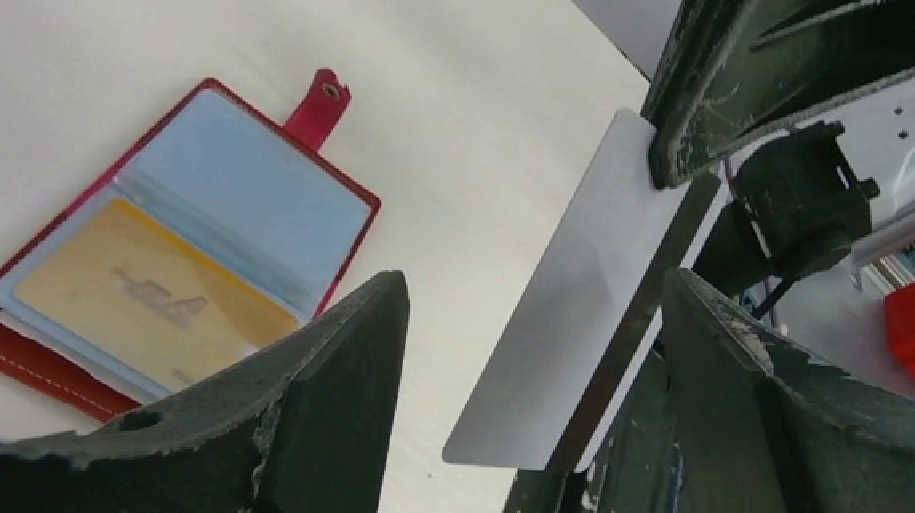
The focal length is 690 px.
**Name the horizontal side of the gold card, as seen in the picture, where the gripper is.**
Right

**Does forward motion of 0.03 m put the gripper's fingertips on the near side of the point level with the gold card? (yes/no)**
Yes

